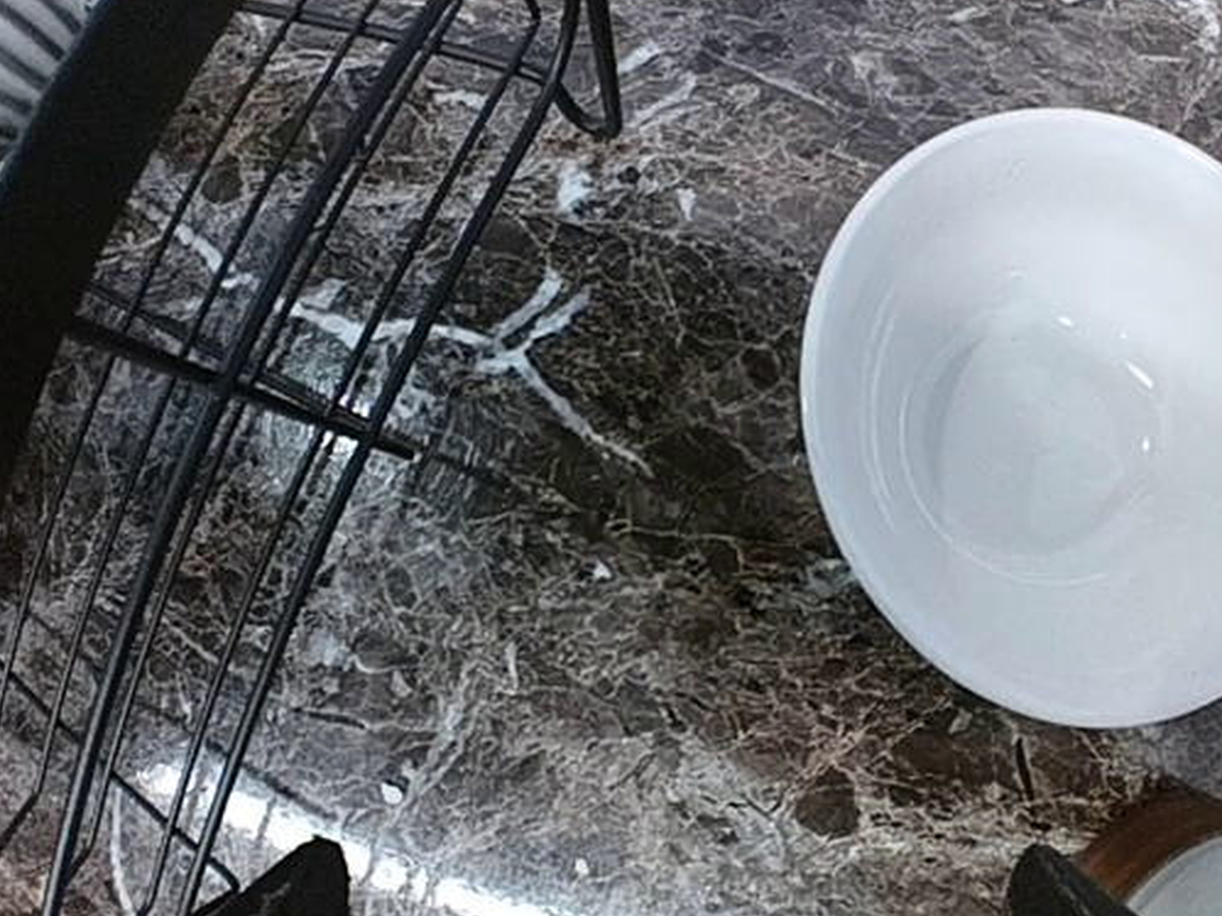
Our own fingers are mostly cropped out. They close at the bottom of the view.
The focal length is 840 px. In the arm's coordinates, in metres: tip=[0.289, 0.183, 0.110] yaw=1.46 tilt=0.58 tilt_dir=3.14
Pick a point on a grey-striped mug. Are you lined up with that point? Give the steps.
Grey-striped mug: pixel (30, 11)
Spot straight below the gripper: (709, 752)
Error right in the picture ≈ -0.201 m
Error up in the picture ≈ 0.204 m
Picture right, in the arm's axes = (cos(yaw), sin(yaw)) = (cos(1.46), sin(1.46)) = (0.111, 0.994)
Picture up, in the arm's axes = (-sin(yaw), cos(yaw)) = (-0.994, 0.111)
Move = error right * picture right + error up * picture up = -0.201 * (0.111, 0.994) + 0.204 * (-0.994, 0.111) = (-0.225, -0.177) m
New position = tip + move = (0.289, 0.183) + (-0.225, -0.177) = (0.064, 0.006) m
Distance to move = sqrt((-0.225)^2 + (-0.177)^2) = 0.286 m
Lined up (within 0.02 m)? 0.286 >= 0.02, so no
